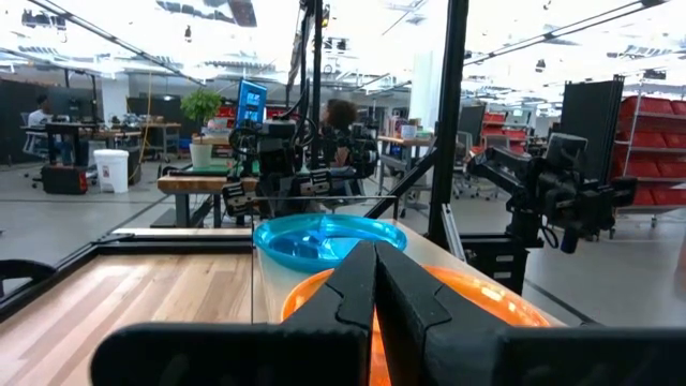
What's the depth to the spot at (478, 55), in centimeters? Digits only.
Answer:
478.6
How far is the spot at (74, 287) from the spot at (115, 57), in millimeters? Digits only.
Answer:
5901
